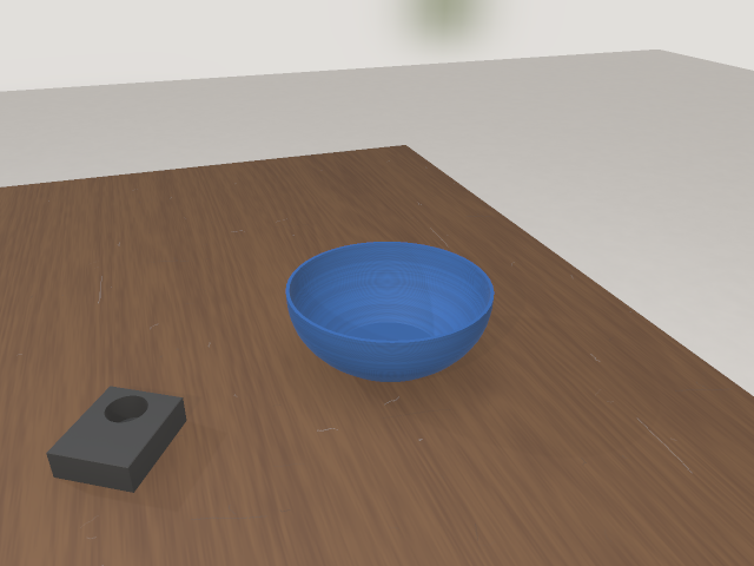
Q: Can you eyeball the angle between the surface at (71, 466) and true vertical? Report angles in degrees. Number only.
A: 0
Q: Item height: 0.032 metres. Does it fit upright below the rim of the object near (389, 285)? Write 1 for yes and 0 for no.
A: 1
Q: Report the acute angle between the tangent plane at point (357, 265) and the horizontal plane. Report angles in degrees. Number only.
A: 75
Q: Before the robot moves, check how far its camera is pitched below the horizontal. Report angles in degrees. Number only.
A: 29
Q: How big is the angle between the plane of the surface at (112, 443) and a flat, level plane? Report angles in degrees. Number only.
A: 0
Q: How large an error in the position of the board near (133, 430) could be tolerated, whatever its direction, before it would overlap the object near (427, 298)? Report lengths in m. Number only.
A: 0.086
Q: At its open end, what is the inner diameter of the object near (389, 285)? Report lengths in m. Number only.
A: 0.145
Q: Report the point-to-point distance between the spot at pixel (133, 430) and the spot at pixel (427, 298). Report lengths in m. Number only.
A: 0.248
